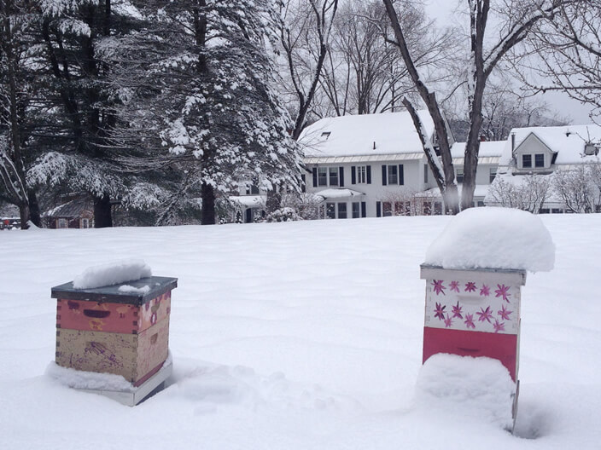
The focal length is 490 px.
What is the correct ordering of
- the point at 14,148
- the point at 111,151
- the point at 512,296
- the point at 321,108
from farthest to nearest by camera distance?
the point at 321,108 > the point at 111,151 > the point at 14,148 > the point at 512,296

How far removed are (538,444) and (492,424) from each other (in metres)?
0.20

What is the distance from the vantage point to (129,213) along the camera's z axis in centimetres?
1655

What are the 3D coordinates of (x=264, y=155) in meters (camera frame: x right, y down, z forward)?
(-0.98, -1.92, 13.55)

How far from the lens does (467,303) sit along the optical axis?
2.25 meters

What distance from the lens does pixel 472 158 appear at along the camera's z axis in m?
12.2

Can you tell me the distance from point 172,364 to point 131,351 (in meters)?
0.46

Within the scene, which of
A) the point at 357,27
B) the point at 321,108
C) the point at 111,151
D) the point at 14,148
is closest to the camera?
the point at 14,148

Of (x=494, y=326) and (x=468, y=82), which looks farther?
(x=468, y=82)

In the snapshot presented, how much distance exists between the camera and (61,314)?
256cm

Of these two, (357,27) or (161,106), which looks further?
(357,27)

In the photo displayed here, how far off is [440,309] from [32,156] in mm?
14556

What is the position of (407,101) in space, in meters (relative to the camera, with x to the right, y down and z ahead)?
(2.84, -3.27, 12.79)

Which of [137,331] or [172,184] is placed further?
[172,184]

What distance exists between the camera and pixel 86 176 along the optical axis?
529 inches

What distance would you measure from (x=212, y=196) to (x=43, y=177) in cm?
417

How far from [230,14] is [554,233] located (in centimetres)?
998

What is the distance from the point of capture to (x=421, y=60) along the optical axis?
2002cm

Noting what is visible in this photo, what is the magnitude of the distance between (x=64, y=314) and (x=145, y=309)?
42 centimetres

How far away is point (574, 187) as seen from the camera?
20.6 m

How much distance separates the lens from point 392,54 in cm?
2506

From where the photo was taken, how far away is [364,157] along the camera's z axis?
1135 inches

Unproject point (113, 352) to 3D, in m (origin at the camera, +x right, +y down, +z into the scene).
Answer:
(-0.94, 0.64, 2.52)
